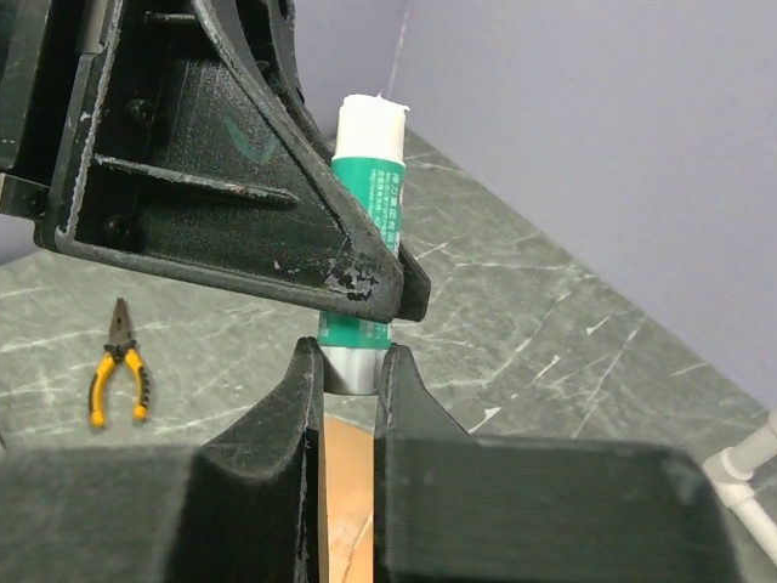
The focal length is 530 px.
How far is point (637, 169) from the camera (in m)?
0.653
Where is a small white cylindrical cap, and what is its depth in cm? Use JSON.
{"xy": [373, 118], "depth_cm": 13.4}
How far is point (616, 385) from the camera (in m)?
0.637
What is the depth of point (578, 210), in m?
0.744
